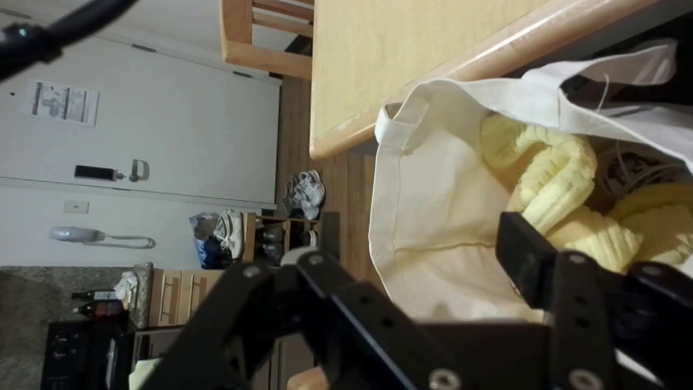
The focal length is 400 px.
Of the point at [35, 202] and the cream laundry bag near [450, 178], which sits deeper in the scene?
the point at [35, 202]
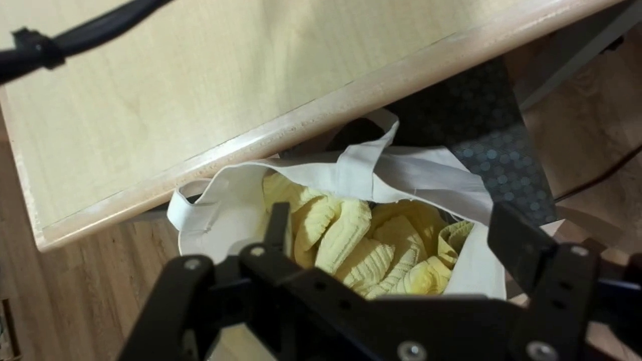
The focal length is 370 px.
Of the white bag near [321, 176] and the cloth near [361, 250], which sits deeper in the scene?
the cloth
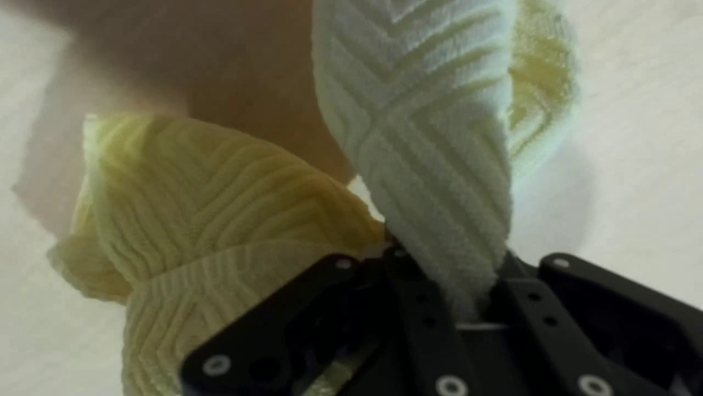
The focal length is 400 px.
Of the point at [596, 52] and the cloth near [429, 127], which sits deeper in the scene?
the point at [596, 52]
